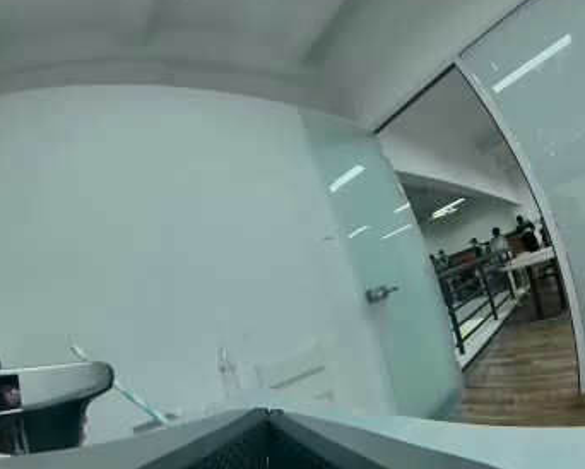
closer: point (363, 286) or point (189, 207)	point (189, 207)
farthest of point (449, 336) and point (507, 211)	point (507, 211)
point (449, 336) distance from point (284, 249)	139 cm
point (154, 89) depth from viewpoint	134 cm
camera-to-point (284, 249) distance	131 cm
